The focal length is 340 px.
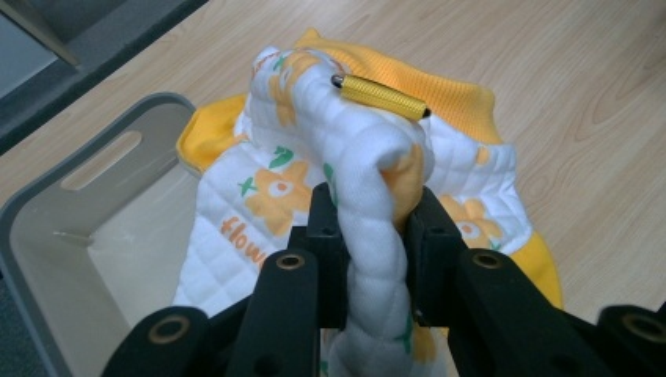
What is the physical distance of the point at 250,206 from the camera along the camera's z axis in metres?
0.12

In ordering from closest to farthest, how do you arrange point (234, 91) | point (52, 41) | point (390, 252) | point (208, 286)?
point (390, 252) → point (208, 286) → point (234, 91) → point (52, 41)

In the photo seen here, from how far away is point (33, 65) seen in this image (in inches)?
45.03

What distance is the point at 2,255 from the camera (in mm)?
271

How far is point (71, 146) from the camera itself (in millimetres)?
408

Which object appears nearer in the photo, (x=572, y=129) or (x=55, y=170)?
(x=55, y=170)

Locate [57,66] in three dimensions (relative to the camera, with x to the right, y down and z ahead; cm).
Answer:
(-97.8, -43.2, 119.8)

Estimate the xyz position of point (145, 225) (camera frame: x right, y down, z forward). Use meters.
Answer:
(-0.199, 0.039, 0.359)

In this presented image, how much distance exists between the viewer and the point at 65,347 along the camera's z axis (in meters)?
0.25

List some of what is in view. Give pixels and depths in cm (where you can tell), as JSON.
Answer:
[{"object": "bin", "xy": [47, 212], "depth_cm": 30.9}, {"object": "small gold knurled metal cylinder", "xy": [379, 96], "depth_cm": 8.4}, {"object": "garment", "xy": [346, 165]}]

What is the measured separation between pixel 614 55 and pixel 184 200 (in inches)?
19.19

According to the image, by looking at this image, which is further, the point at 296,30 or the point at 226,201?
the point at 296,30

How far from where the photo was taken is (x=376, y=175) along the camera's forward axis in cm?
7.5

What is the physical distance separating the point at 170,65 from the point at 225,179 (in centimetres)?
37.9

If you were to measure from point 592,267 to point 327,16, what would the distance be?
0.39 meters

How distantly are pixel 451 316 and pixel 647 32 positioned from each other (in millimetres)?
473

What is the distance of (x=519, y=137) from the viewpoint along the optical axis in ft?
1.13

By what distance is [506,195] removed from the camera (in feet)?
0.43
